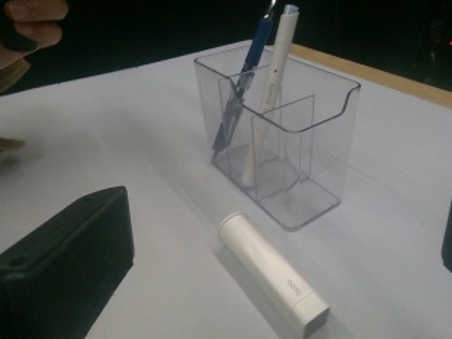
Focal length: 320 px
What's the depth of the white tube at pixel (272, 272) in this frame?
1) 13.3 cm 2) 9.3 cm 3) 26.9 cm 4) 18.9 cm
4
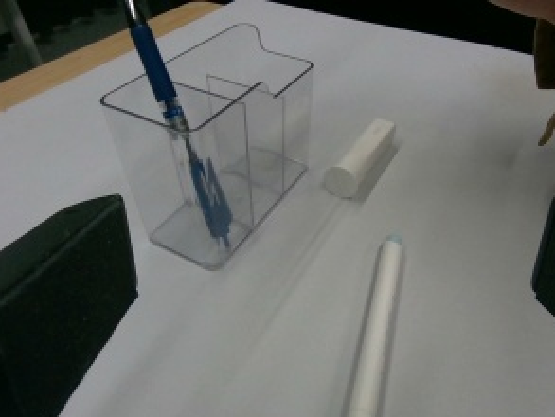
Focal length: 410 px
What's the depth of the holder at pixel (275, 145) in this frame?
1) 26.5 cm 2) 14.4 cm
1
